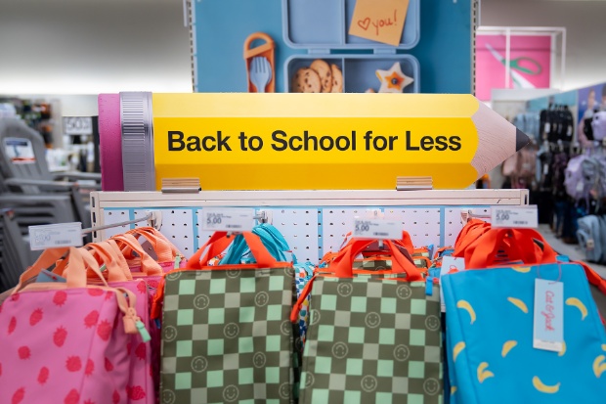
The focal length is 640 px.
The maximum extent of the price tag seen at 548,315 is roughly 10.6 cm.
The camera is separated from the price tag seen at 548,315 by 98.8 cm.
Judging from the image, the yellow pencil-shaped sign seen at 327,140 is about 84.4 cm long.
